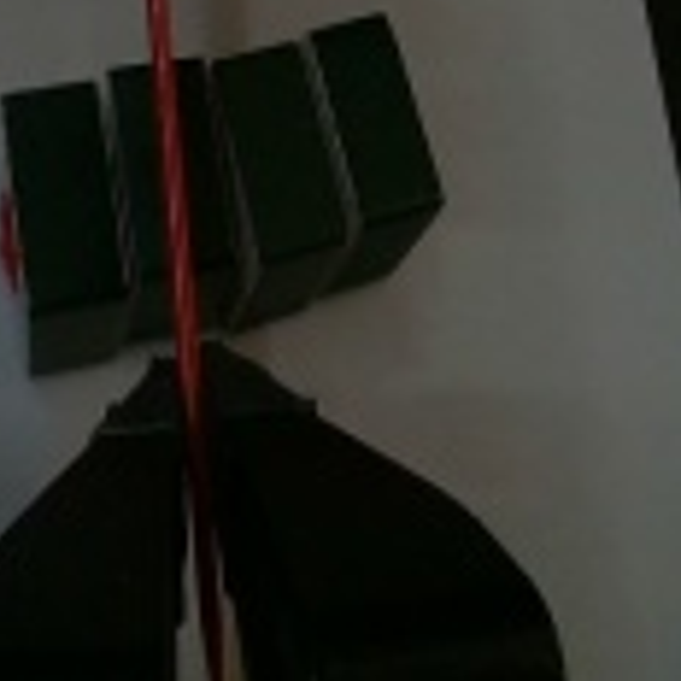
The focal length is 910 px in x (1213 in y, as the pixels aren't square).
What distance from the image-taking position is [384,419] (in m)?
0.21

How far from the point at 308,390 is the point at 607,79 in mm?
106

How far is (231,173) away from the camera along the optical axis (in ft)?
0.57

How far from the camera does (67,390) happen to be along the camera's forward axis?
0.19 metres

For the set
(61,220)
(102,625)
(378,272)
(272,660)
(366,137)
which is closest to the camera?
(102,625)

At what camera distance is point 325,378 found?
20.8cm

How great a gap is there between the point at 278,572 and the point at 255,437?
21 millimetres

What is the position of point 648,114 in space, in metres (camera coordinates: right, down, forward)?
(0.079, -0.045, 0.251)

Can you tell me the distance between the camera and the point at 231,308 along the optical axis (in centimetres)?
18.9

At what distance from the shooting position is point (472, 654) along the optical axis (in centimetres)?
7.7

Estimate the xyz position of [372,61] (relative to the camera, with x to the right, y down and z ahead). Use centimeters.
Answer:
(0.6, -4.3, 18.7)

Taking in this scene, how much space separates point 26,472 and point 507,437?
0.356 ft

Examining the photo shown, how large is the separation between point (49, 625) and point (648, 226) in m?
0.20

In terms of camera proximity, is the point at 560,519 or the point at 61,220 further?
the point at 560,519

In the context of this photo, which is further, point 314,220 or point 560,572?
point 560,572

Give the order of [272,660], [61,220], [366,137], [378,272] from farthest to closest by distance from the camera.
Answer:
[378,272]
[366,137]
[61,220]
[272,660]

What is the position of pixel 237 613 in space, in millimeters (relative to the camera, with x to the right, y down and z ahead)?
(-14, 27, 121)

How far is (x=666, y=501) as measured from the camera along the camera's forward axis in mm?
227

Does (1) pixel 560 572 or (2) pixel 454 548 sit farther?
(1) pixel 560 572

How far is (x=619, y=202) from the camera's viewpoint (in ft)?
0.79

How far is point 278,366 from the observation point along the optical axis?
0.673 feet

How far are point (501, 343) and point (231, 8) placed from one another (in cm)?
8.9

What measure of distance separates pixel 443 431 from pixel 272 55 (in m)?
0.08
